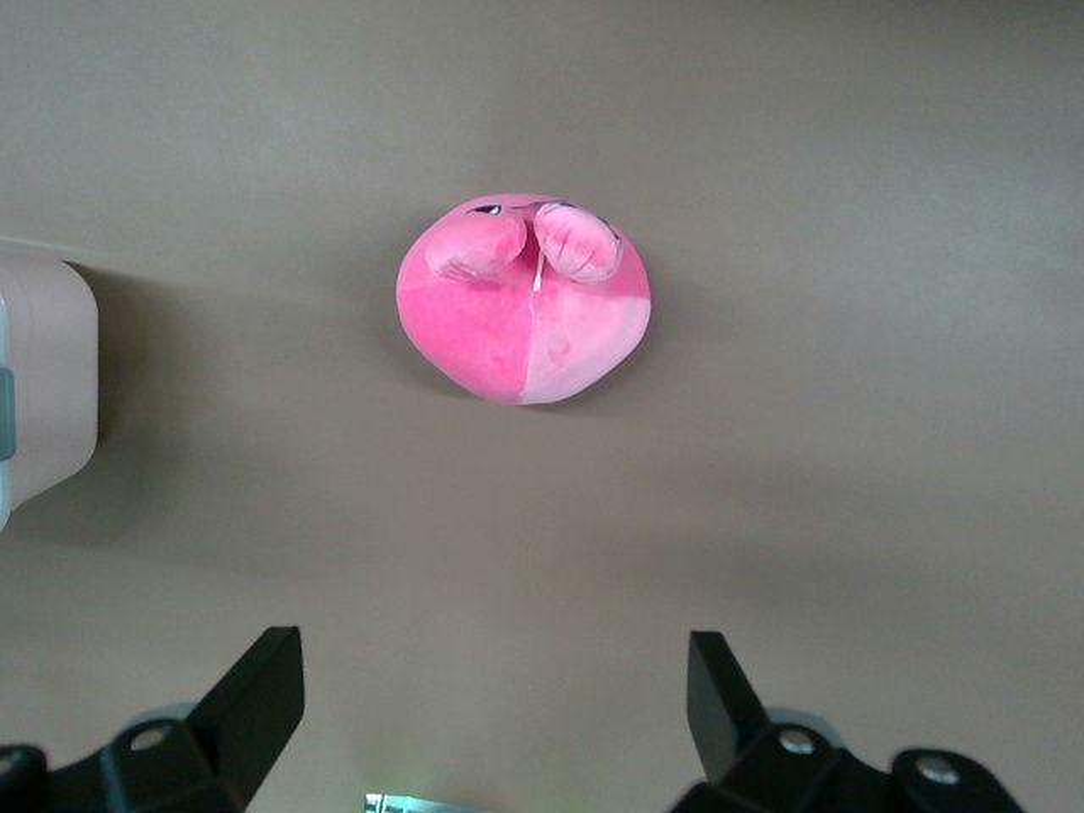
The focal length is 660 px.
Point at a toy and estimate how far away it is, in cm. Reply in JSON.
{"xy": [525, 304], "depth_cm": 41.5}
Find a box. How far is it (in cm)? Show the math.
Pixel: (43, 390)
Endpoints: (49, 256), (49, 488)
Size in the image = 488 − 256 = 232 px
Real size ≈ 18.6 cm
Depth = focal length × real size ÷ size in the image = 660 × 18.6 ÷ 232 = 52.9 cm
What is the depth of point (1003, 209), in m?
0.544
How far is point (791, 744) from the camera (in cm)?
10.4
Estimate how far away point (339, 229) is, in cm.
55.3
